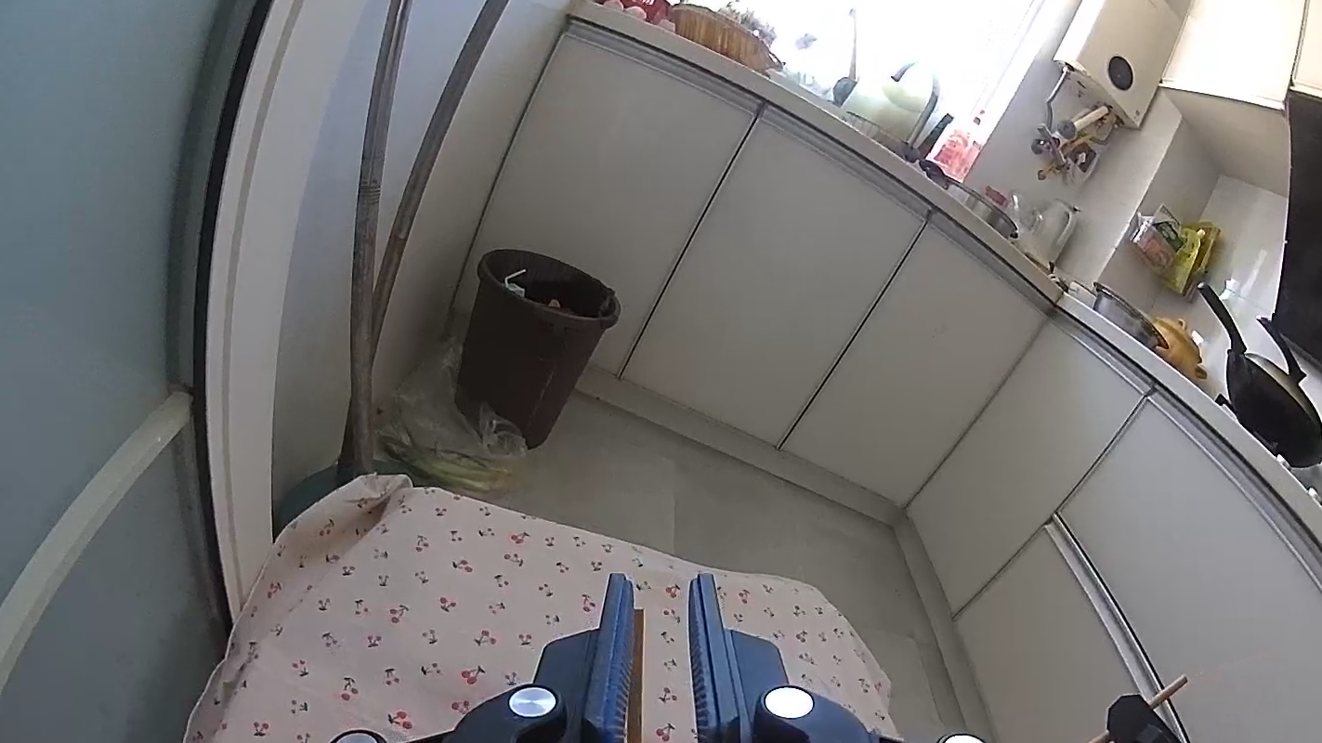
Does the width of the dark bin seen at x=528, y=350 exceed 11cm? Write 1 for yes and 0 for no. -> 1
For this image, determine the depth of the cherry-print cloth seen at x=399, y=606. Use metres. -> Somewhere near 0.396m.
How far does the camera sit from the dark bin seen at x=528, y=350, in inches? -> Close to 35.2in.
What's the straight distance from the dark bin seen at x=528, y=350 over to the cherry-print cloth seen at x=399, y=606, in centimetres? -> It's about 57.2cm.
